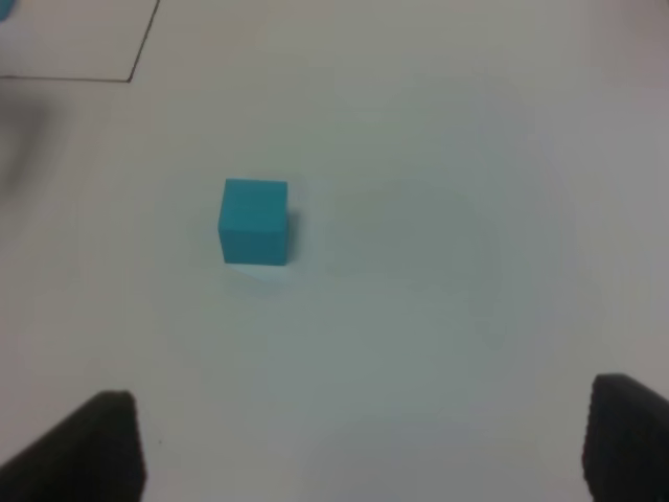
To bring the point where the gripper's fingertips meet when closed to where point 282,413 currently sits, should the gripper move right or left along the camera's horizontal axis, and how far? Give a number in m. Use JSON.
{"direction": "left", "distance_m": 0.033}

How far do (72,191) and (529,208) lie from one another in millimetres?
324

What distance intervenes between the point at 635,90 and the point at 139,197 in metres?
0.415

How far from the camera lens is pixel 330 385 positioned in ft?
1.213

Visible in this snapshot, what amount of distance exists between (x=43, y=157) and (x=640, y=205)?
0.434 meters

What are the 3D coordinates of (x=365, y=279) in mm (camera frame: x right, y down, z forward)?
(19, 18, 416)

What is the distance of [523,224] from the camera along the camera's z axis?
451 mm

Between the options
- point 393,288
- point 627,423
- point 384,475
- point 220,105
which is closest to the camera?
point 627,423

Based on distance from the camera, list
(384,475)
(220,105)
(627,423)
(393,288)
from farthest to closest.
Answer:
(220,105)
(393,288)
(384,475)
(627,423)

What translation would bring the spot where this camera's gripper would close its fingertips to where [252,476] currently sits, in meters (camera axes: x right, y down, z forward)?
(-0.047, 0.088, 0.217)

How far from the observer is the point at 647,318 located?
40.8cm

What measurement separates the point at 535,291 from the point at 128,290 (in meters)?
0.261

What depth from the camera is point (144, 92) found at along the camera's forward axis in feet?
1.692

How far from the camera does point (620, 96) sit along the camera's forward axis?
21.25 inches

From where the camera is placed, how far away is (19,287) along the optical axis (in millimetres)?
400

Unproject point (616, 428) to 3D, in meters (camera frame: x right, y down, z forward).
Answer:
(0.047, 0.029, 0.107)

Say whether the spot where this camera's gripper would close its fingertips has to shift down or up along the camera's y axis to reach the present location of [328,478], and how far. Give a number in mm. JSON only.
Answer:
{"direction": "down", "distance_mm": 90}

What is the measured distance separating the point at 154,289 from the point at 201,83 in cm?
20.3

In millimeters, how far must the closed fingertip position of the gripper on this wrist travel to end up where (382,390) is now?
256

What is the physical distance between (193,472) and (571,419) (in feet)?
0.691

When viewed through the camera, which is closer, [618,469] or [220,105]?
[618,469]

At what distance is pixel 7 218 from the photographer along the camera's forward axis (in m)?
0.432

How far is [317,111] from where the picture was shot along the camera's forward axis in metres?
0.512

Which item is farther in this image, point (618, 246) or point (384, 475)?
point (618, 246)

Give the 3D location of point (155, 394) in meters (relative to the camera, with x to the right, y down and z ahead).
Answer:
(-0.102, 0.081, 0.362)

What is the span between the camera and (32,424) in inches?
13.71

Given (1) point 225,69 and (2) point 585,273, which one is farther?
(1) point 225,69
